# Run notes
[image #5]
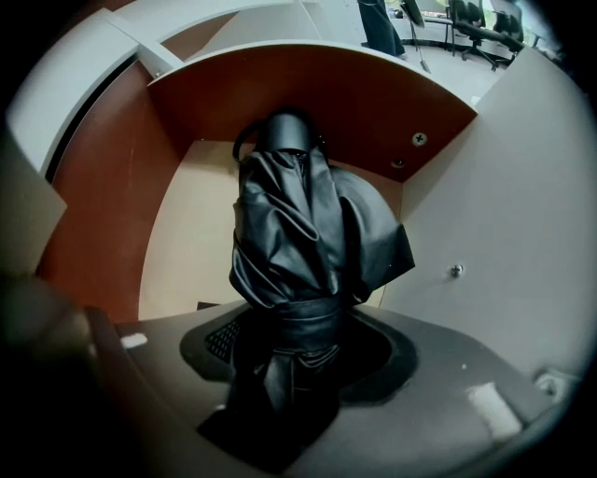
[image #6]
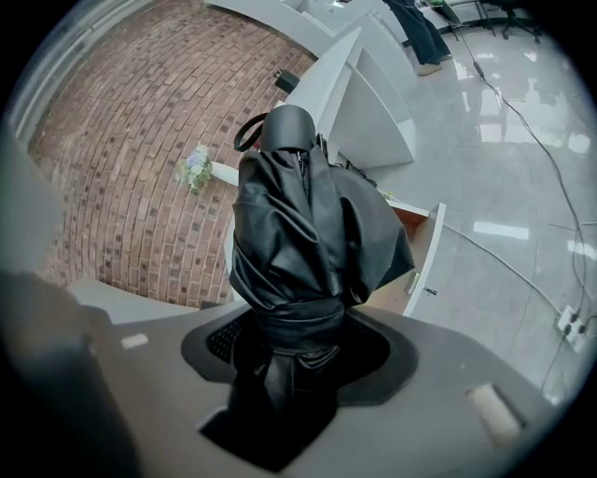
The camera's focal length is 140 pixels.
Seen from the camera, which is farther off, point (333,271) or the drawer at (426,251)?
The drawer at (426,251) lies farther out.
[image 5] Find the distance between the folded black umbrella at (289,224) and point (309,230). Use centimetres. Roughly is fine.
It's about 1 centimeter.
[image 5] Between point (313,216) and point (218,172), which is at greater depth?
It's point (218,172).
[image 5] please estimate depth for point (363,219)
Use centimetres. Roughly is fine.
Around 7 centimeters.
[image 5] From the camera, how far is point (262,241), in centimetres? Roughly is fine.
It's about 7 centimeters away.
